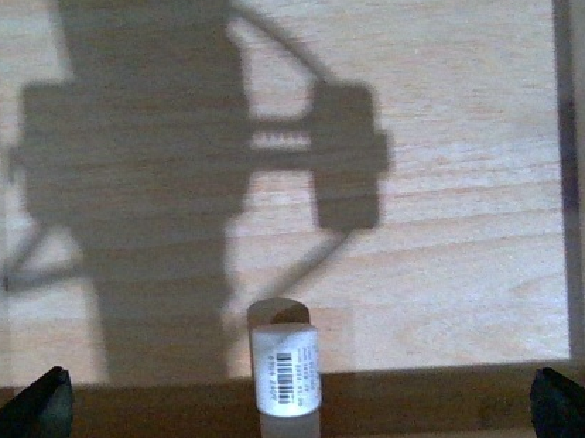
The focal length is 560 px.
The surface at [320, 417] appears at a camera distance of 26.3 cm.
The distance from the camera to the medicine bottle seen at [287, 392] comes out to 23.8 cm.
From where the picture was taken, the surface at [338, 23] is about 27.7 cm away.
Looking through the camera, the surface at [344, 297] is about 26.8 cm away.
